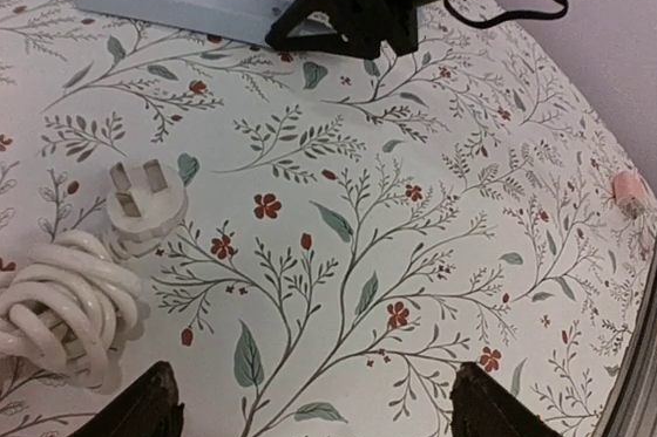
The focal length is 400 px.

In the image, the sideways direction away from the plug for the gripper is right.
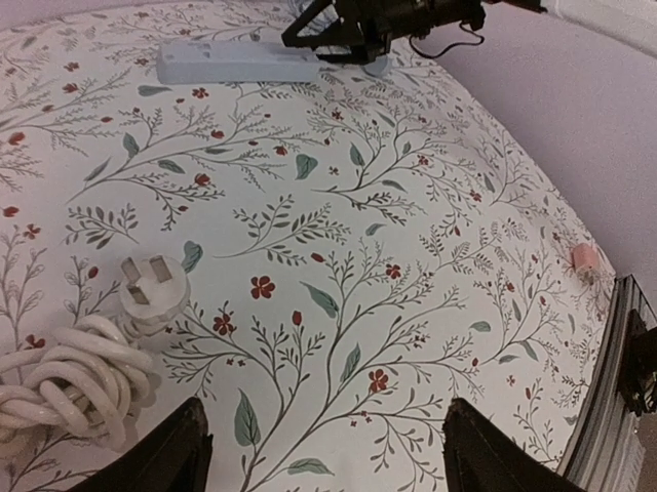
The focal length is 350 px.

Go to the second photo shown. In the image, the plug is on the left.
